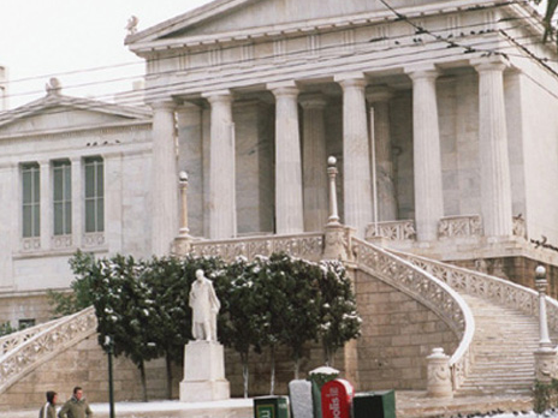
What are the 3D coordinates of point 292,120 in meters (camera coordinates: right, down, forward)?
(0.56, -3.60, 53.28)

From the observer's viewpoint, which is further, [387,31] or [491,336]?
[387,31]

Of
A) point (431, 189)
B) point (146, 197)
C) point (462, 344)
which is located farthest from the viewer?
point (146, 197)

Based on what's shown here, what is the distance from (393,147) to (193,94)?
8857mm

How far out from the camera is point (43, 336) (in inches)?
1671

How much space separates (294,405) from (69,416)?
8353 millimetres

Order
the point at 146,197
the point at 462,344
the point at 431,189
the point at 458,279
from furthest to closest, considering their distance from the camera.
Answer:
the point at 146,197 → the point at 431,189 → the point at 458,279 → the point at 462,344

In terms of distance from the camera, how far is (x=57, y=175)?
210ft

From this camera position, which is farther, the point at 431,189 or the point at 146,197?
the point at 146,197

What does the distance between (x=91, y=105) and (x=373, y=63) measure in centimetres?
1689

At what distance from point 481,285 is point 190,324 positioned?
922cm

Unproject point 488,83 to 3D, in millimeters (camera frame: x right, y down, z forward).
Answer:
(8050, -4823, 49955)

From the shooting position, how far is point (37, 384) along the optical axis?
4195 centimetres

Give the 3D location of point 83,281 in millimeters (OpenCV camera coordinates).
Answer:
(-7481, 2788, 50207)

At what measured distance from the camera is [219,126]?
54.4m

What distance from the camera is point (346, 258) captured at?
41841 mm

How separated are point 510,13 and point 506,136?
4.83 m

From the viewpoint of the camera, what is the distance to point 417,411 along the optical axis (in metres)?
29.5

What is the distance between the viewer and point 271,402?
16242 millimetres

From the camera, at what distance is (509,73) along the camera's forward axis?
51.8 m

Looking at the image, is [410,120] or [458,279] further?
[410,120]

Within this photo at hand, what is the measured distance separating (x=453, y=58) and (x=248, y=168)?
37.3 ft

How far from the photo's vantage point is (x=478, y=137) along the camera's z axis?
52740mm
